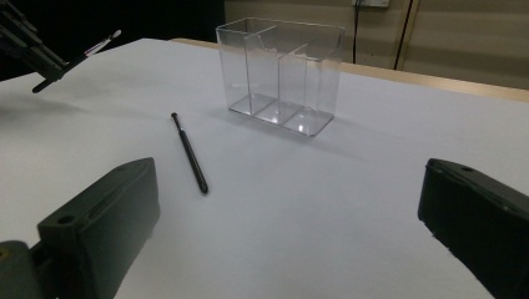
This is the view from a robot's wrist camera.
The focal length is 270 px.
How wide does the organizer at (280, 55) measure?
Approximately 0.132 meters.
